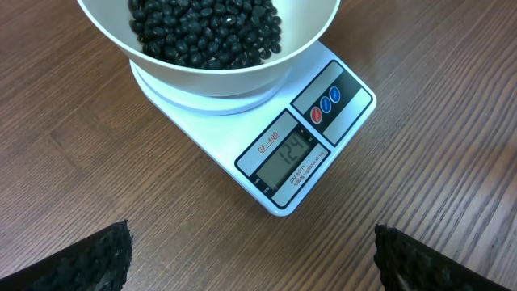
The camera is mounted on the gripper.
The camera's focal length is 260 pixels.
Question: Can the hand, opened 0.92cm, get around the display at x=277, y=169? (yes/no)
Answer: No

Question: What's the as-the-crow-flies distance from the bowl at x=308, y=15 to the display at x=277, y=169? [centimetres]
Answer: 12.3cm

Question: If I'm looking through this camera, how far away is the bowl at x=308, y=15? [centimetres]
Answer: 20.2cm

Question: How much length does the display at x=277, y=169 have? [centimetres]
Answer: 5.0cm

